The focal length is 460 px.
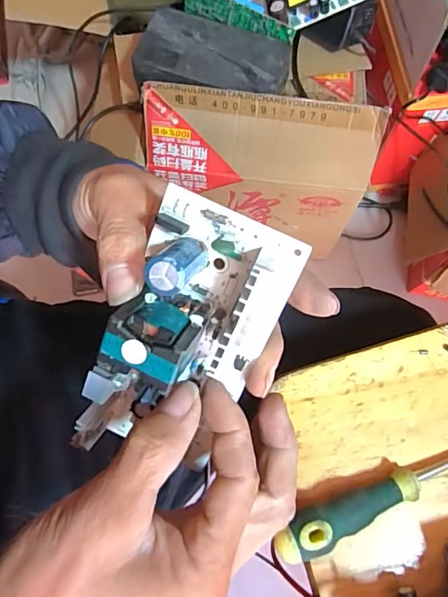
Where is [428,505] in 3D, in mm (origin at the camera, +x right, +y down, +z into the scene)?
(119, 120, 267)

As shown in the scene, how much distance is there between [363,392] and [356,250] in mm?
679

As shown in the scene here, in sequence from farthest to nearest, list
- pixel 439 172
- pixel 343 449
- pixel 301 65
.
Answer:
pixel 439 172 > pixel 301 65 > pixel 343 449

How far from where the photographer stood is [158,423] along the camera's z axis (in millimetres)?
203

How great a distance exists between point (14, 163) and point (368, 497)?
0.907 feet

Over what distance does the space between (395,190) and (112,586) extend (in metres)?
0.910

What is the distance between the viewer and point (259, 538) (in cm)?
22.1

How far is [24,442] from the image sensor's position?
13.71 inches

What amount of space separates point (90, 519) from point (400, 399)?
19.3cm

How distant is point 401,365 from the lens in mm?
291

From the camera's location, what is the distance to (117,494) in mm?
183

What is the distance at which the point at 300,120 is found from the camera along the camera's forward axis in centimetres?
57.2

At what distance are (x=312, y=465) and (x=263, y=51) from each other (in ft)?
1.738

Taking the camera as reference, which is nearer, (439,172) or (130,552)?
(130,552)

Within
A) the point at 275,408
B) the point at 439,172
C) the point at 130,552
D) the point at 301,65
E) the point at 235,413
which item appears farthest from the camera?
the point at 439,172

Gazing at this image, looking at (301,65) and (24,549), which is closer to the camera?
(24,549)

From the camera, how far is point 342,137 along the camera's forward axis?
58.0 cm

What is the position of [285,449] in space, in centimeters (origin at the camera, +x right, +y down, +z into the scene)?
(3.2, 7.8, 23.8)

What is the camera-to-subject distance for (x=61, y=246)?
0.286 metres

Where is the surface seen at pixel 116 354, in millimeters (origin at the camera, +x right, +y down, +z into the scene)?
(-47, 24, 203)

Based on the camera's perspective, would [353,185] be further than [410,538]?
Yes

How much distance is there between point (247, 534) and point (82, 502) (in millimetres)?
83

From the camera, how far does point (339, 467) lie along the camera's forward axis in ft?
0.893
